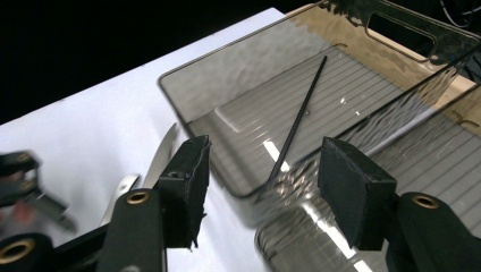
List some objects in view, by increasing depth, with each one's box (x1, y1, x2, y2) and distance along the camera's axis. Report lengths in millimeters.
- clear plastic tray: [255, 87, 481, 272]; 233 mm
- silver knife: [100, 124, 177, 226]; 275 mm
- thin black stick: [269, 56, 328, 179]; 285 mm
- clear plastic tray: [159, 0, 480, 226]; 315 mm

